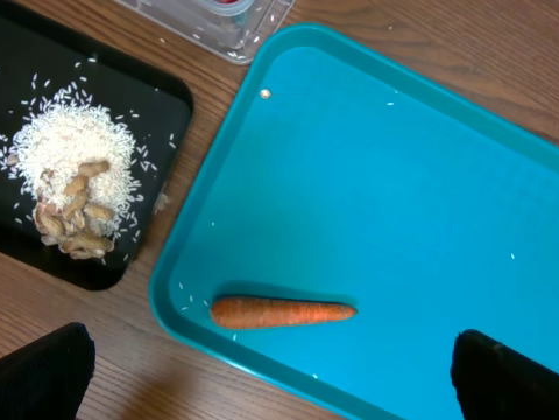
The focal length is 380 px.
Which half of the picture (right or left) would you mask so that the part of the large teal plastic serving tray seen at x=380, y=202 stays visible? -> Left.
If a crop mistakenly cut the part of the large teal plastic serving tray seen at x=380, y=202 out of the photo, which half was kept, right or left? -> Left.
